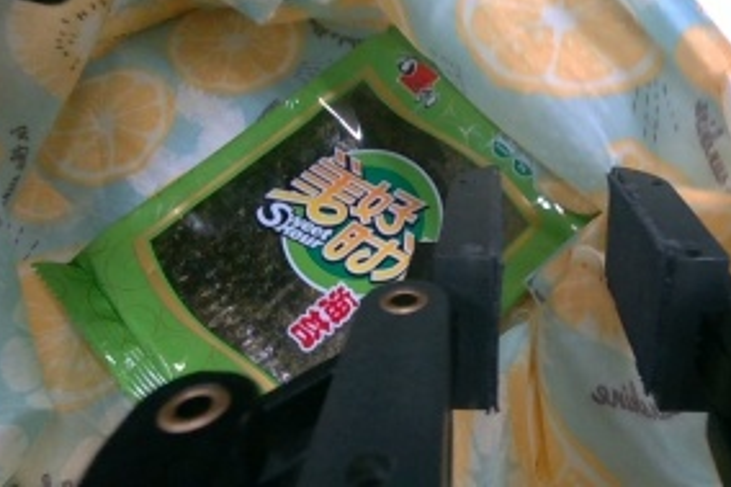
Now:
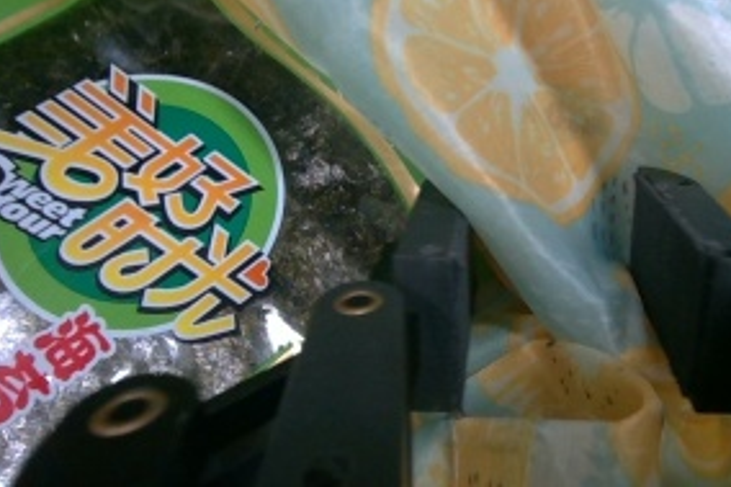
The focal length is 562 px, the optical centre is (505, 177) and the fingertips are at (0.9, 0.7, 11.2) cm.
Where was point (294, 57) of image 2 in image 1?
[437, 129]
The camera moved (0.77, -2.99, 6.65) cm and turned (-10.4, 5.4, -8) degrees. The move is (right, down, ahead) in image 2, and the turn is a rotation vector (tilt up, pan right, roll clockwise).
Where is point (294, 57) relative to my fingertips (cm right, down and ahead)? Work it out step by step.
Same point in image 1: (437, 129)
Lens distortion: small
With the camera's turn undone = (437, 129) rotated by (10.4, -5.4, 8) degrees = (394, 9)
Disparity in x = 394 − 294 = 100 px
Pixels from centre = 394 − 505 = -111 px
Depth = (focal length × move right − pixels from centre × move ahead) ÷ disparity = (562 × 0.77 − (-111) × 6.65) ÷ 100 = (432.74 − (-738.15)) ÷ 100 = 1170.89 ÷ 100 = 11.7 cm
Right of the camera = (x − centre x) × depth ÷ focal length = (294 − 505) × 11.7 ÷ 562 = -4.4 cm
Down from the camera = (y − centre y) × depth ÷ focal length = (57 − 177) × 11.7 ÷ 562 = -2.5 cm
From the fingertips = (right, down, depth) − fingertips = (-4.4, -2.5, 11.7) − (0.9, 0.7, 11.2) = (-5.3, -3.2, 0.5) cm
Would the fingertips close on that exact spot? no
